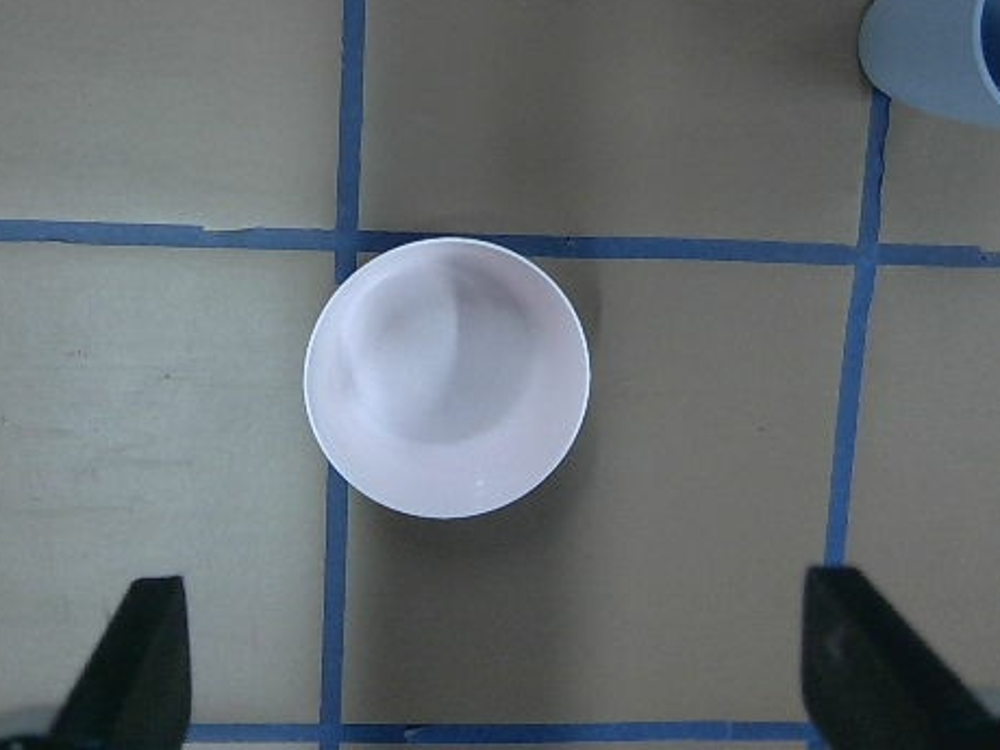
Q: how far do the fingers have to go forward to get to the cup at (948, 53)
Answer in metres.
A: ~0.224 metres.
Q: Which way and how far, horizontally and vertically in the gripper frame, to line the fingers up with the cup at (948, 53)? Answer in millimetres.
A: Right: 184 millimetres, up: 99 millimetres.
